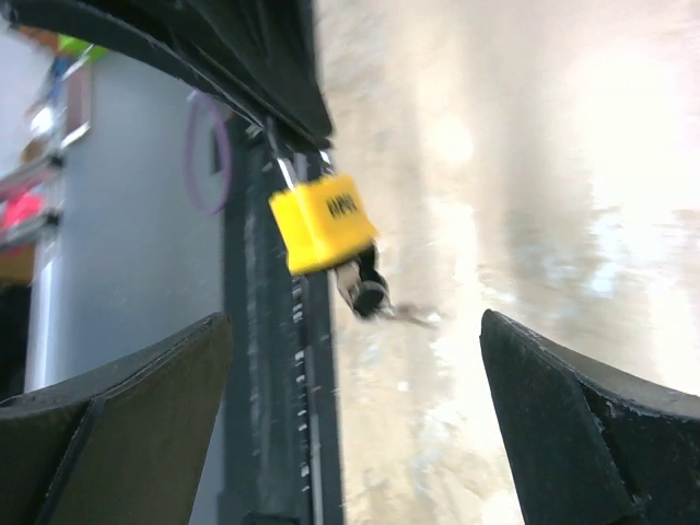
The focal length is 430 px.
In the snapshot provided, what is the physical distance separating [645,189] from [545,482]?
28.9 centimetres

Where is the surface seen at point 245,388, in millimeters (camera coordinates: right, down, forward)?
(-125, 132, 474)

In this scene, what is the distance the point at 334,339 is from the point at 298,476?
0.142 metres

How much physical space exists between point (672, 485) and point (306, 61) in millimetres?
189

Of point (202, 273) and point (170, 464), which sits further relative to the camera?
point (202, 273)

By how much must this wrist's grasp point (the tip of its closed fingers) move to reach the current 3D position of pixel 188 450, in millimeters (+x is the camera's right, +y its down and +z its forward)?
(-43, 30, -37)

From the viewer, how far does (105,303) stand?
63.6cm

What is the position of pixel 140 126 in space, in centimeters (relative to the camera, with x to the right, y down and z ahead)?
(-33.2, -21.8, 64.9)

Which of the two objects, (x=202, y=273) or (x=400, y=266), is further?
(x=202, y=273)

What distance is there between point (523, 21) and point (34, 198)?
86.3cm

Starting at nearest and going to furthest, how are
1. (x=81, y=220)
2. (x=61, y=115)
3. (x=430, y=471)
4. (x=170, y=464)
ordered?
(x=170, y=464), (x=430, y=471), (x=81, y=220), (x=61, y=115)

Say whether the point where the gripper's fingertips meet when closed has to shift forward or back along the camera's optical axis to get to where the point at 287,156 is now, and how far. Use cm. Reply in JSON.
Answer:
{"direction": "forward", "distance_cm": 4.2}

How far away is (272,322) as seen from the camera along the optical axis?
0.469 metres

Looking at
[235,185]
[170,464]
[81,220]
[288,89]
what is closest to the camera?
[170,464]

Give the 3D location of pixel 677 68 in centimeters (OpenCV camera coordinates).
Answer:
(23.1, -14.6, 30.8)

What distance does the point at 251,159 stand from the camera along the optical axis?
1.691ft

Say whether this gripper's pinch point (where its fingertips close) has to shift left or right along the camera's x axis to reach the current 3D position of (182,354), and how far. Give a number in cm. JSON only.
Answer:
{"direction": "left", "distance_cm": 4.3}

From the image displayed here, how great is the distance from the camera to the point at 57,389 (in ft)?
0.265

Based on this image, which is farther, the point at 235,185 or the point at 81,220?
the point at 81,220

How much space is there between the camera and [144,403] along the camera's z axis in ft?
0.294

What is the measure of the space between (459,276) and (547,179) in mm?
105

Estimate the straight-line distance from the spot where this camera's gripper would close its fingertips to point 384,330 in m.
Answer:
0.259

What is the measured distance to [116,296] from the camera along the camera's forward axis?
624mm

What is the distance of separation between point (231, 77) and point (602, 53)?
1.003ft

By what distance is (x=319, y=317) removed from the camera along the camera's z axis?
17.48 inches

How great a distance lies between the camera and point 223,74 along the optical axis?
0.579 feet

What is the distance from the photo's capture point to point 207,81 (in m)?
0.176
